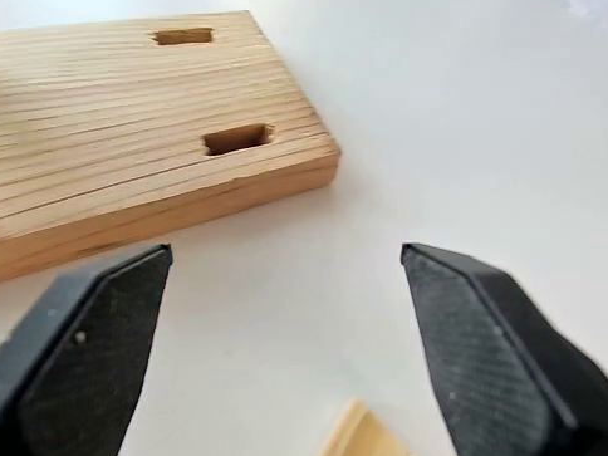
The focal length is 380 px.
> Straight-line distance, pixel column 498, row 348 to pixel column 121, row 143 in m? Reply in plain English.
Somewhere around 0.160m.
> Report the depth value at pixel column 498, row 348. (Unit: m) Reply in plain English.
It's 0.061m away.
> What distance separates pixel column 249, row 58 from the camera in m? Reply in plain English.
That's 0.210m.
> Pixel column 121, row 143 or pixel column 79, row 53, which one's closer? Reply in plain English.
Pixel column 121, row 143 is in front.
